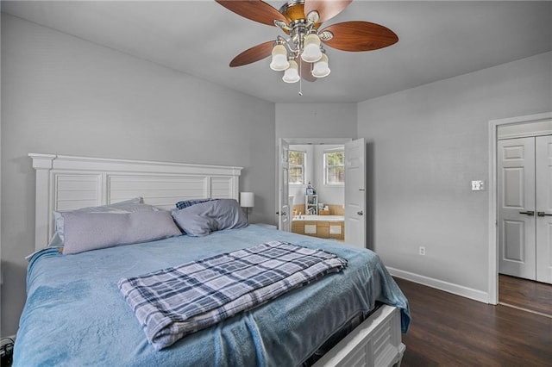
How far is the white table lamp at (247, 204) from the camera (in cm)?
335.7
